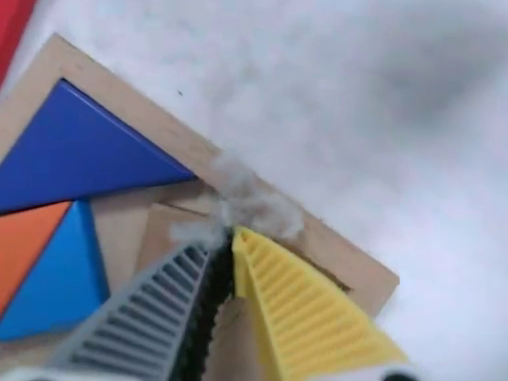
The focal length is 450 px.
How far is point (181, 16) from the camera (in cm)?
13.9
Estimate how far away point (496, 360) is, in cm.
12.9
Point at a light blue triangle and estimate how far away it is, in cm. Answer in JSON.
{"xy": [62, 276], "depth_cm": 12.8}
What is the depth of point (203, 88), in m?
0.14
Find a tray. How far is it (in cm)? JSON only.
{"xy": [339, 252], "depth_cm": 12.5}
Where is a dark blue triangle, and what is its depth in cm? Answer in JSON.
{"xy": [68, 152], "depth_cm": 12.9}
